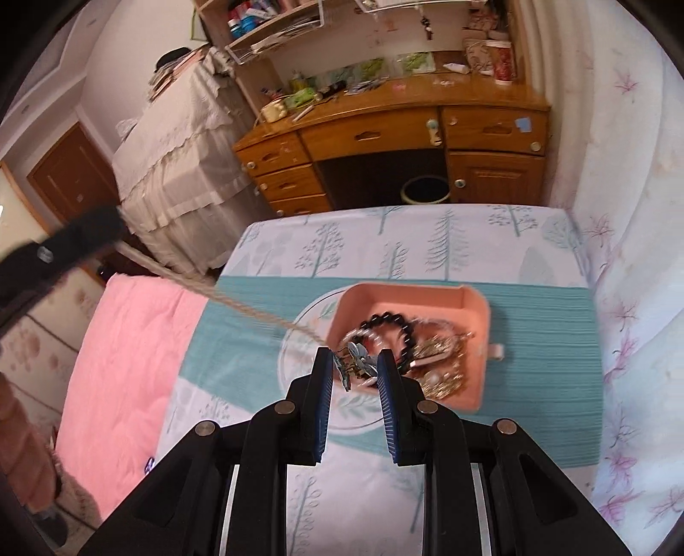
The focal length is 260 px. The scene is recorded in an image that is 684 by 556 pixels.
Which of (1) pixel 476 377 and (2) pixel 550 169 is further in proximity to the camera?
(2) pixel 550 169

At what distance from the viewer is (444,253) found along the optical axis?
14.53 inches

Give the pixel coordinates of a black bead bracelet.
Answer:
[402, 325]

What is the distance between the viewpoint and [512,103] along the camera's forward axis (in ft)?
1.604

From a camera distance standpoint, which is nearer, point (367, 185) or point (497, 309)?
point (497, 309)

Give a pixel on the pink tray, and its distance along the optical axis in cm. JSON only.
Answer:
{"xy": [470, 308], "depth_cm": 30.0}

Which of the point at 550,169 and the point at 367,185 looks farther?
the point at 367,185

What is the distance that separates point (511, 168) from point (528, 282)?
23.92 inches

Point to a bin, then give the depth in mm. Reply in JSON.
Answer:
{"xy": [426, 190], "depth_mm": 987}

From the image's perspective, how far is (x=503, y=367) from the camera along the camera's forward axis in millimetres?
258

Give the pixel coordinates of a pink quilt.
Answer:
(128, 364)

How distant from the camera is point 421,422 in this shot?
0.247 ft

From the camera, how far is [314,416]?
0.250 ft

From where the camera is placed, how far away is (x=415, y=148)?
75.2cm

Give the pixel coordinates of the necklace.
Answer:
(257,312)

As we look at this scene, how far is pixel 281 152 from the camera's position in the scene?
90.4 centimetres

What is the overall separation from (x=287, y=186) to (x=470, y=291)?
1.000 meters

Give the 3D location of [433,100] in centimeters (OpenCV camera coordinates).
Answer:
(23.2, -56.2, 58.3)

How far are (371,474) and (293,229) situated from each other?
458 mm

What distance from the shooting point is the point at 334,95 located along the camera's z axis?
34.83 inches

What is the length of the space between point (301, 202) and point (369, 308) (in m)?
0.913

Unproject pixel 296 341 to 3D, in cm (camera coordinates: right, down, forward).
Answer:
(-8.1, 6.8, 37.1)

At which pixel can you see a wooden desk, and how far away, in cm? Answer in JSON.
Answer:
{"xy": [385, 141], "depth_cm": 76.2}
